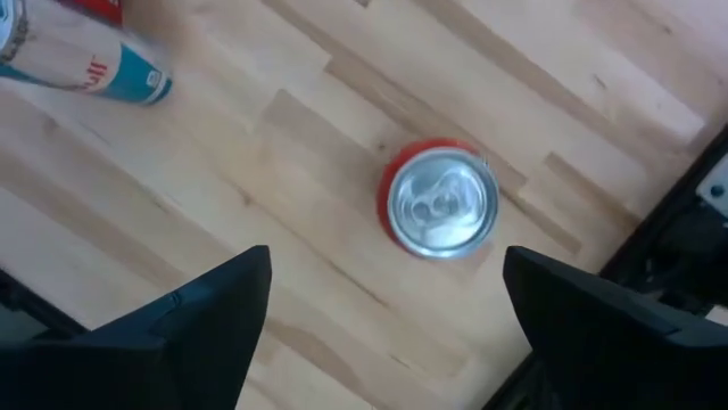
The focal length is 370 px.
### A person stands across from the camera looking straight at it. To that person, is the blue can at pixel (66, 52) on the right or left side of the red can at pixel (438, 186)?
right

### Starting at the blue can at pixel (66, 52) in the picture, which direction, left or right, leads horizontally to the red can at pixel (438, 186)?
right

